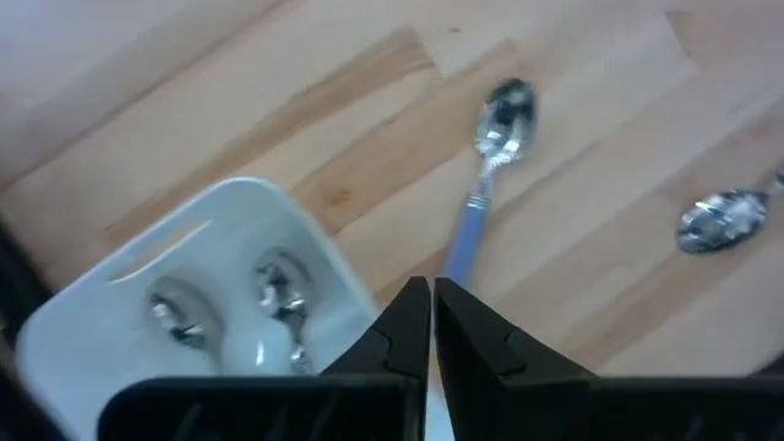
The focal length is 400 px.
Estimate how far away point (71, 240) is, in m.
0.249
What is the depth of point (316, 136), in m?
0.251
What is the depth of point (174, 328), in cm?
25.2
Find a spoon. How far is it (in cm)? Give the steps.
Location: (725, 218)
Edges: (725, 191), (742, 241)
Apparent size = √((742 − 725)² + (241 − 191)²) = 53 px
Actual size ≈ 3.4 cm
Depth = focal length × actual size ÷ apparent size = 400 × 3.4 ÷ 53 = 25.7 cm
